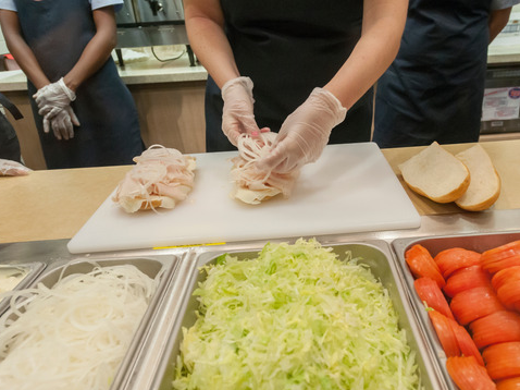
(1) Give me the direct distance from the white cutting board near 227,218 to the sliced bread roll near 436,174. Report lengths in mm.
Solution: 298
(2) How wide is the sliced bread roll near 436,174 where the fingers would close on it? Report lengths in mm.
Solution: 97
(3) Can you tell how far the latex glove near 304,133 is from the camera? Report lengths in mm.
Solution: 638
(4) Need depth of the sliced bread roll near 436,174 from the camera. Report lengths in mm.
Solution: 663
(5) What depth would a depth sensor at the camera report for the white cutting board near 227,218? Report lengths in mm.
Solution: 617
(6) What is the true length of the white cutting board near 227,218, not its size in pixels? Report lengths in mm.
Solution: 453
